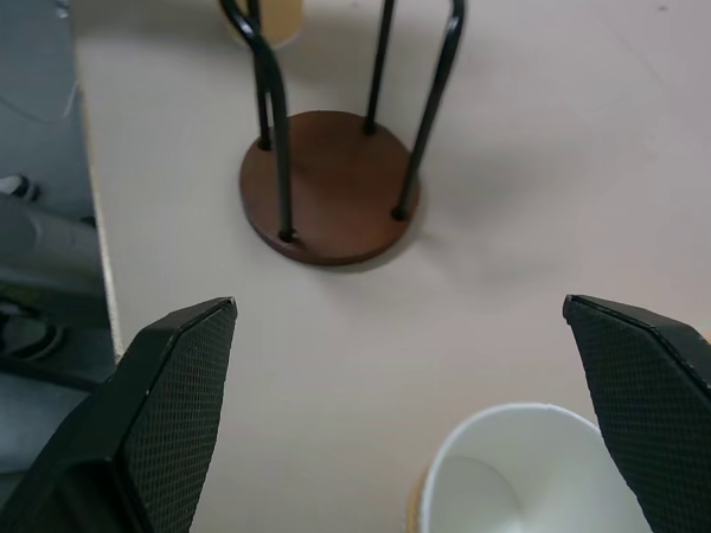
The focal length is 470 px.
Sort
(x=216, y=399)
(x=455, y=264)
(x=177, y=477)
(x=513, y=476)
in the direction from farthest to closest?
(x=455, y=264)
(x=513, y=476)
(x=216, y=399)
(x=177, y=477)

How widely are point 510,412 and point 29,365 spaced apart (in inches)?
33.30

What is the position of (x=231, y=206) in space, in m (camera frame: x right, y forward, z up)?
(-0.070, 0.263, 0.034)

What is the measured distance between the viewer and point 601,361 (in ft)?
0.296

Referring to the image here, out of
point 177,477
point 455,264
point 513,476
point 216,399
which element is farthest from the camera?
point 455,264

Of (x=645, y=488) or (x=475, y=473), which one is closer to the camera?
(x=645, y=488)

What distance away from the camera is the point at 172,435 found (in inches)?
2.72

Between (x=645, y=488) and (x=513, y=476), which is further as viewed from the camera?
(x=513, y=476)

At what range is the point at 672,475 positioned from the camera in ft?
0.228

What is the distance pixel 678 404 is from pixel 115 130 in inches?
11.79

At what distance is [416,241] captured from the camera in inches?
10.52

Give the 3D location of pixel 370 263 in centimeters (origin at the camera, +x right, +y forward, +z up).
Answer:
(0.8, 25.9, 0.2)

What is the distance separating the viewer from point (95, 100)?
284mm

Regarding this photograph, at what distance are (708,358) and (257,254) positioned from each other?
0.213 m

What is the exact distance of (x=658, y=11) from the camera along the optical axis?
0.388 meters

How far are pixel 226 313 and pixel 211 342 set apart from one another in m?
0.011

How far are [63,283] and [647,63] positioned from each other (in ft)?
1.680

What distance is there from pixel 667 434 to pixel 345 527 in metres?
0.166

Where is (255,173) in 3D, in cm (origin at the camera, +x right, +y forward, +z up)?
(-5.7, 26.5, 5.3)

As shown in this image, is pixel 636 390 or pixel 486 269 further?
pixel 486 269

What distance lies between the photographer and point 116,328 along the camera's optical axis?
23.0 centimetres

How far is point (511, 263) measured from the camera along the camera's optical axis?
0.877 feet

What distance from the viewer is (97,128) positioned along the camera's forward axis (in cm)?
27.5
